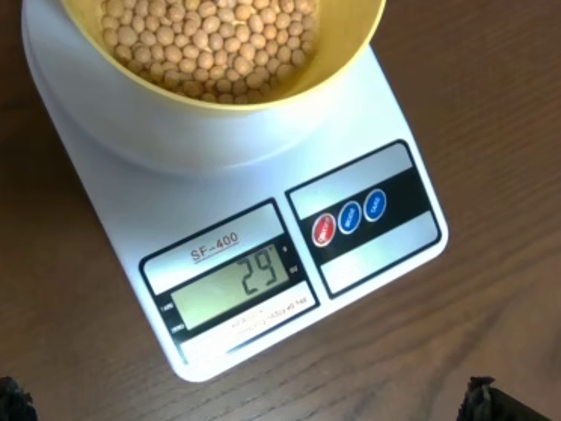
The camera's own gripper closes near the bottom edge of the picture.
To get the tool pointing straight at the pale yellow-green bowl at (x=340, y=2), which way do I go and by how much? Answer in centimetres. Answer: right 3.7 cm and up 7.2 cm
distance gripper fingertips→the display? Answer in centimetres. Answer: about 13.1 cm
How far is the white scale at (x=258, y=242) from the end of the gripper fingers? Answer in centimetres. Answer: about 13.4 cm
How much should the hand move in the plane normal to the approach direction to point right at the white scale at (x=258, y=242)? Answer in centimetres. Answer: right 0.3 cm and down 2.7 cm
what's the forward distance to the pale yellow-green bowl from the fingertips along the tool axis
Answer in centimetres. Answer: about 15.4 cm
